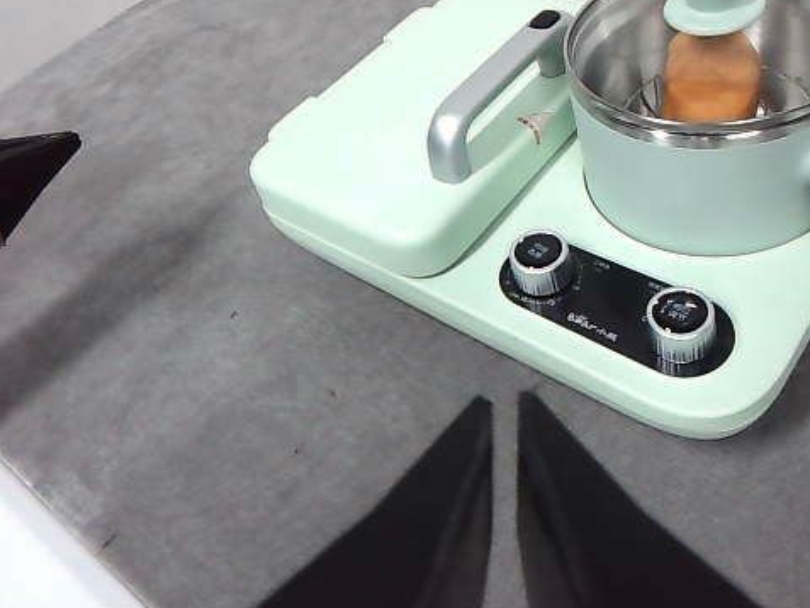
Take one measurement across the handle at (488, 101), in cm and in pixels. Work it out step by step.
Physical size ≈ 12.9 cm
Opposite edges: (430, 166), (568, 15)
Size in the image = √((568 − 430)² + (166 − 15)²) = 205 px
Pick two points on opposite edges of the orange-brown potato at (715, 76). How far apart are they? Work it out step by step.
Physical size ≈ 4.8 cm
Opposite edges: (664, 76), (759, 76)
Size in the image = 759 − 664 = 95 px
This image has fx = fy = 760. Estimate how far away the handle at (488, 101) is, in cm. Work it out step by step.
Distance = focal length × physical size / size in the image = 760 × 12.9 / 205 = 47.8 cm
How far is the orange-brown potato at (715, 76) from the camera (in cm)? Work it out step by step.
Distance = focal length × physical size / size in the image = 760 × 4.8 / 95 = 38.4 cm
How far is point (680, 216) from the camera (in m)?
0.401
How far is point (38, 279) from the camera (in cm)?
59.6
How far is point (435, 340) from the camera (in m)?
0.483
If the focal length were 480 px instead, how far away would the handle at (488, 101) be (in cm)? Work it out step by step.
Distance = focal length × physical size / size in the image = 480 × 12.9 / 205 = 30.2 cm
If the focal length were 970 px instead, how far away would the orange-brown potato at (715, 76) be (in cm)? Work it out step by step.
Distance = focal length × physical size / size in the image = 970 × 4.8 / 95 = 49.0 cm
